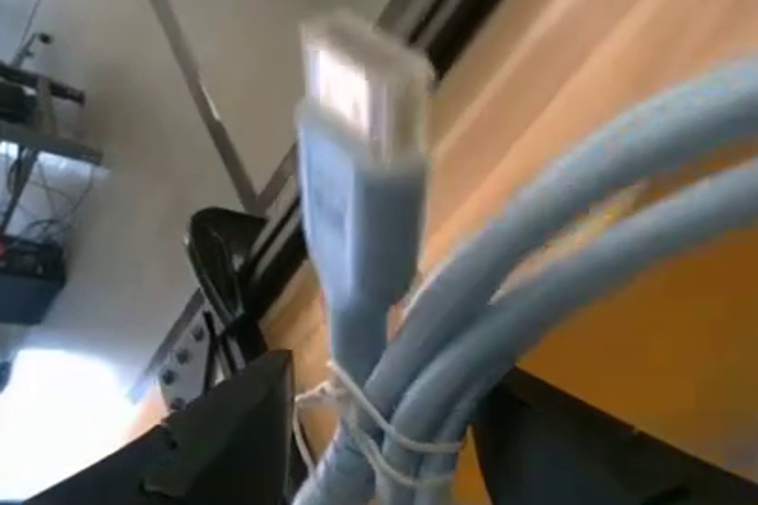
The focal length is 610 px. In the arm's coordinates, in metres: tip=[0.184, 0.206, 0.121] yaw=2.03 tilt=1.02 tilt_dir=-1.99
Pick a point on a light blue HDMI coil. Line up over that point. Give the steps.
Light blue HDMI coil: at (461, 346)
Where the gripper would land: (625, 432)
Offset right in the picture: about 0.026 m, ignoring height (the point only appears left of the landing spot because of the viewpoint)
Offset up in the picture: about -0.001 m
Picture right, in the arm's axes = (cos(yaw), sin(yaw)) = (cos(2.03), sin(2.03)) = (-0.443, 0.896)
Picture up, in the arm's axes = (-sin(yaw), cos(yaw)) = (-0.896, -0.443)
Move = offset right * picture right + offset up * picture up = 0.026 * (-0.443, 0.896) + (-0.001) * (-0.896, -0.443) = (-0.011, 0.024) m
Target = tip + move = (0.184, 0.206) + (-0.011, 0.024) = (0.173, 0.230) m
Distance to move = sqrt((-0.011)^2 + 0.024^2) = 0.026 m
Lined up before moving (within 0.02 m)? 0.026 >= 0.02, so no
